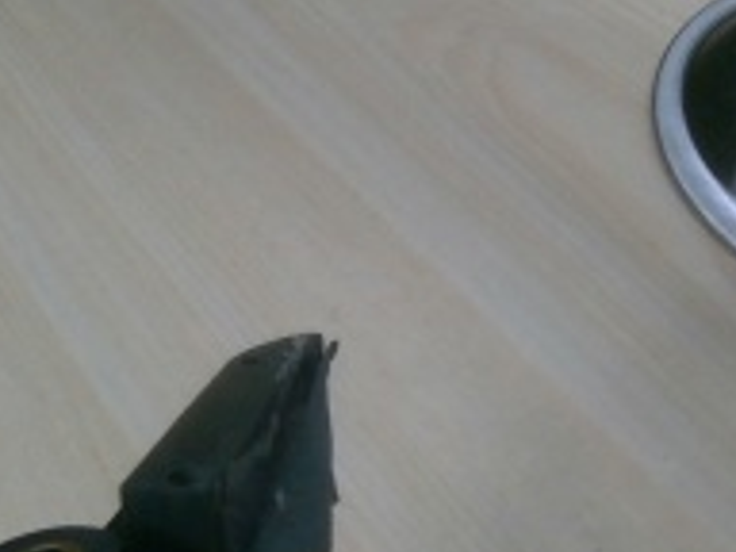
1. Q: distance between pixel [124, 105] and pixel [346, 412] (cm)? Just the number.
12.6
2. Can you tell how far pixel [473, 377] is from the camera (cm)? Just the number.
18.5
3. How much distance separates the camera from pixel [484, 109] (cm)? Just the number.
23.7
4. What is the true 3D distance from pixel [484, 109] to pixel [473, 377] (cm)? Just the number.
8.7
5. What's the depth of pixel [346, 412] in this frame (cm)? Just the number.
18.5
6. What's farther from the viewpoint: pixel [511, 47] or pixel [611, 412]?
pixel [511, 47]
